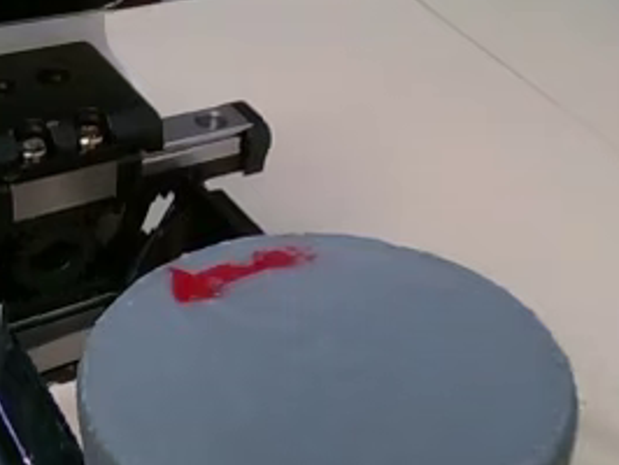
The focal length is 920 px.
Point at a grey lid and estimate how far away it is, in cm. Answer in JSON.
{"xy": [326, 421], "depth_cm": 8.0}
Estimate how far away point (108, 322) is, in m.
0.094
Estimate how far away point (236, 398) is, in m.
0.083
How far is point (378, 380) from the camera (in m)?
0.085
